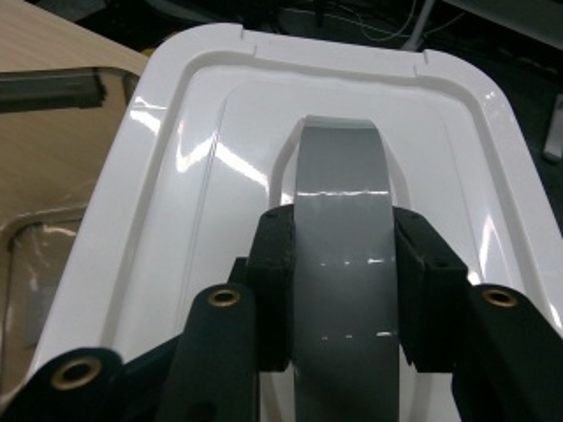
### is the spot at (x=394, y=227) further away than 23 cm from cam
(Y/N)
N

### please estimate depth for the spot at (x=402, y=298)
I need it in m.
I'd estimate 0.084 m.

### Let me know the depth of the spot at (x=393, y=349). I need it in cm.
Estimated at 8.5 cm.

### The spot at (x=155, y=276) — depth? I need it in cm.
Maybe 16.5 cm.

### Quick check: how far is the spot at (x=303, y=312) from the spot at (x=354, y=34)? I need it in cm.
That's roughly 202.1 cm.

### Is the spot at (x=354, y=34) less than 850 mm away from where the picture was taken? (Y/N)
N

